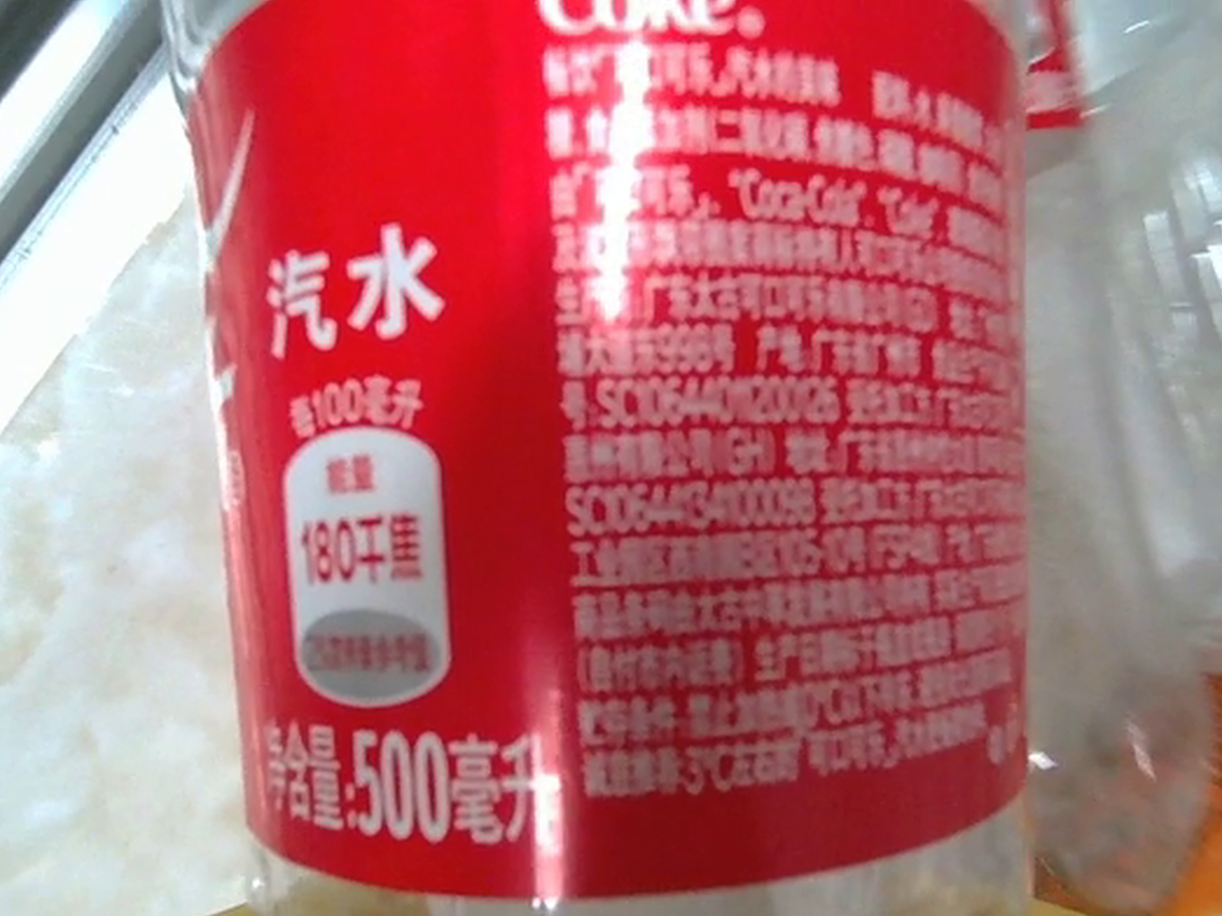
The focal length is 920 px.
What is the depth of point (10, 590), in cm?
13.8
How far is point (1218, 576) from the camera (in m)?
0.156
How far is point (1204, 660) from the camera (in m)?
0.172
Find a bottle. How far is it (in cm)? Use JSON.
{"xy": [618, 302], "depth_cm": 5.5}
